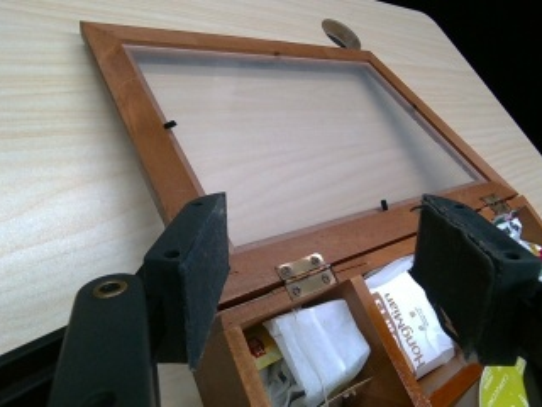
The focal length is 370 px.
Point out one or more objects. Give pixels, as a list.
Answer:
- open glass lid (298,128)

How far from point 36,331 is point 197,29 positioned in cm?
23.3

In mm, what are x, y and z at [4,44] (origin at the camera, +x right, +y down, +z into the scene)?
(-145, -86, 208)

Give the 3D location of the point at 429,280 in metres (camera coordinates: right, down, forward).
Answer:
(0.040, 0.020, 0.091)

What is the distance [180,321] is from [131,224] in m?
0.124

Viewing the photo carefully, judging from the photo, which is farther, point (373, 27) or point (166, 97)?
point (373, 27)

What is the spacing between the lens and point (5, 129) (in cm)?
18.4

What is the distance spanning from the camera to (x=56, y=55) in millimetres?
219

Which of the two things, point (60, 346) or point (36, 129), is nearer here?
point (60, 346)

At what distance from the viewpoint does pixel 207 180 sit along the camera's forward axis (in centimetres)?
21.8

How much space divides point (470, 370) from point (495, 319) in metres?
0.115

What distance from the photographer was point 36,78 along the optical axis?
20.5cm

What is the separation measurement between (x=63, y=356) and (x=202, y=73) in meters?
0.238

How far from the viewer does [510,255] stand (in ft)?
0.227

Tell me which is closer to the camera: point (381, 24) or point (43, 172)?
point (43, 172)

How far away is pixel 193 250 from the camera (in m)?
0.077

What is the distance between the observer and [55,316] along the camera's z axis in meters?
0.153

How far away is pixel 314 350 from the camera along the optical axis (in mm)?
140
